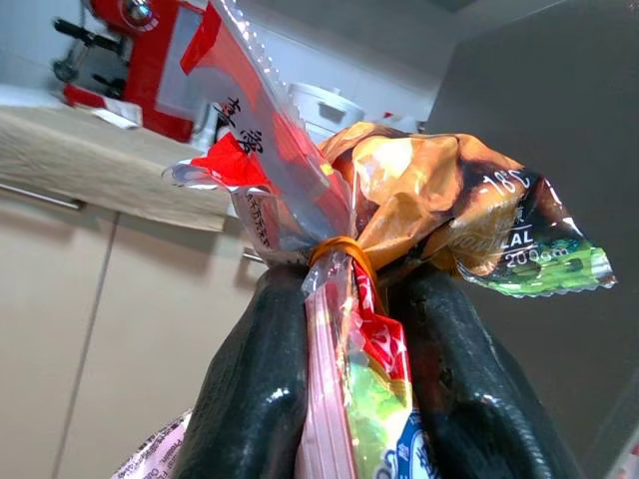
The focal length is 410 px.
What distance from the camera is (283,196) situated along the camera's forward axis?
76mm

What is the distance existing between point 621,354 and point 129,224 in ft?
1.874

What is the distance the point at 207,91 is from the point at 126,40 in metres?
0.960

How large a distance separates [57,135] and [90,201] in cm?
9.2

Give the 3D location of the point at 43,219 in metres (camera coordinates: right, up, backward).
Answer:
(-0.385, 0.022, -0.556)

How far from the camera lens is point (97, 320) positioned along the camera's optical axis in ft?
2.005

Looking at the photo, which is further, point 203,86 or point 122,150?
point 122,150

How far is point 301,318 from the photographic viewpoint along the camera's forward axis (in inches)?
2.59

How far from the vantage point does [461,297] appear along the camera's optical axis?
72 mm

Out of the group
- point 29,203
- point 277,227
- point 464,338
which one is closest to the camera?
point 464,338

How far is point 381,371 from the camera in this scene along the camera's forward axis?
61 millimetres

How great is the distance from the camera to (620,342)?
0.227m

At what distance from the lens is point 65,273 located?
0.583 metres

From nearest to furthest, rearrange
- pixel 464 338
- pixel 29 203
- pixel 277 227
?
1. pixel 464 338
2. pixel 277 227
3. pixel 29 203

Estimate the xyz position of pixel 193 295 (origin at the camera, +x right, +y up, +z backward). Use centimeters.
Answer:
(-19.6, -9.5, -62.1)

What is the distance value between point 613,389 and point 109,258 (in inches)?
23.59

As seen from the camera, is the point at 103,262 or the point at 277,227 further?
the point at 103,262

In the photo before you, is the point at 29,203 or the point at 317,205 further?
the point at 29,203

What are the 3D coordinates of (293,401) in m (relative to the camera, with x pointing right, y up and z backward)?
(-0.004, -0.023, -0.056)

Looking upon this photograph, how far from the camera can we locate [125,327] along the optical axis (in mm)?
621

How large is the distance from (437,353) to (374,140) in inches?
1.92

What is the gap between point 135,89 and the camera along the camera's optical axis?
2.729 ft

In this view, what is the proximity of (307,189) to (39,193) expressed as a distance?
0.591 meters
